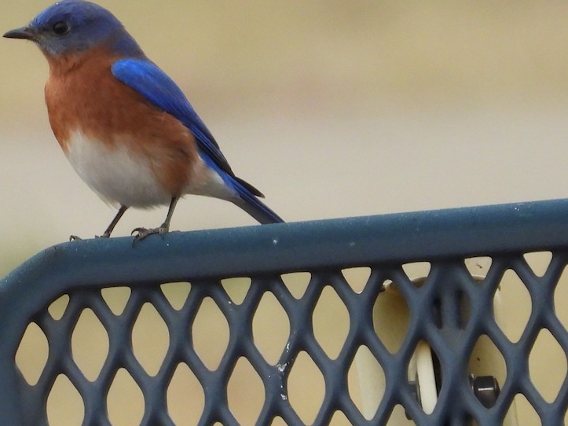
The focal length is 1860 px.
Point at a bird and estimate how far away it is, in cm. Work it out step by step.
Location: (126, 119)
Endpoints: (36, 16), (258, 222)
Size in pixels = √((258 - 36)² + (222 - 16)²) = 303 px
Actual size ≈ 12.6 cm
Distance from the camera = focal length × actual size / size in pixels = 1860 × 12.6 / 303 = 77.3 cm
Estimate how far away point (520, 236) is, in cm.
49.2
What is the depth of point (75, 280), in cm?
51.4
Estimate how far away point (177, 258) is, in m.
0.508
